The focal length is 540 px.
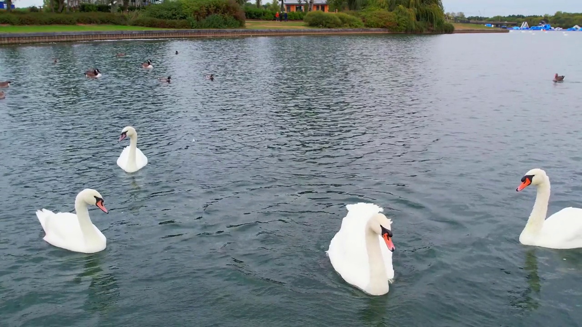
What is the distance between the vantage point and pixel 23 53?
47.5 m

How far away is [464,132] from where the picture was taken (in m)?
19.6

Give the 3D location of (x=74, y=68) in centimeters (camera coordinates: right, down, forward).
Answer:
(-1515, -666, 3775)

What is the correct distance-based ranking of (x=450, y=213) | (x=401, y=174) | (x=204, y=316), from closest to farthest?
(x=204, y=316) → (x=450, y=213) → (x=401, y=174)

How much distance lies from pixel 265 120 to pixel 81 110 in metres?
8.45

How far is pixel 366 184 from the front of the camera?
1395 centimetres

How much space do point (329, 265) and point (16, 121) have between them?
54.9 ft

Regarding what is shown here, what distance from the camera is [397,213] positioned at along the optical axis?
39.6 ft

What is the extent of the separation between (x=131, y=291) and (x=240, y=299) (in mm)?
1876

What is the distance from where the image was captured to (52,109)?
78.4 ft

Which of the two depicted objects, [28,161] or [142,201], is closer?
[142,201]

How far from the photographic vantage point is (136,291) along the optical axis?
9.09m

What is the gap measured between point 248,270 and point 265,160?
676 centimetres

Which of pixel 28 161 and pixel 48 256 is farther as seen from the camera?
pixel 28 161

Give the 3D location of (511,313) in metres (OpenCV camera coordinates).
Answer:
(3.46, 2.36, 8.47)

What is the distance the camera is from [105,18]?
261ft

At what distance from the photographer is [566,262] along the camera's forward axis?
32.5ft

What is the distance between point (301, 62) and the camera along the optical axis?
1709 inches

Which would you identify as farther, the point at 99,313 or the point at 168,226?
the point at 168,226

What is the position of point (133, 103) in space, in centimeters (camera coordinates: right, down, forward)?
(-742, -282, 2542)

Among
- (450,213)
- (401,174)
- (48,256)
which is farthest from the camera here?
(401,174)

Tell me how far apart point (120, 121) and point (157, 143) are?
163 inches

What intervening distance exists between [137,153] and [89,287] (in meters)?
6.65
